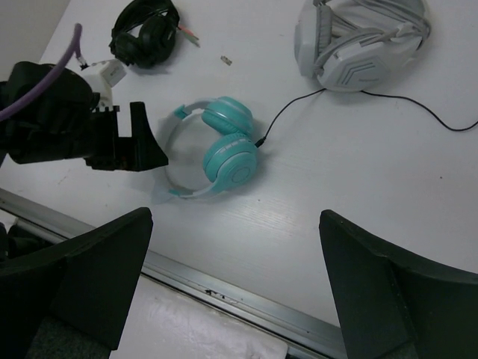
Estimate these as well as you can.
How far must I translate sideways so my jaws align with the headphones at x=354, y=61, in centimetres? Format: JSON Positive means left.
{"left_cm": -15.1}
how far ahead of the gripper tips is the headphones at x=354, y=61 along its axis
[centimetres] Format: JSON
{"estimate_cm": 29.3}
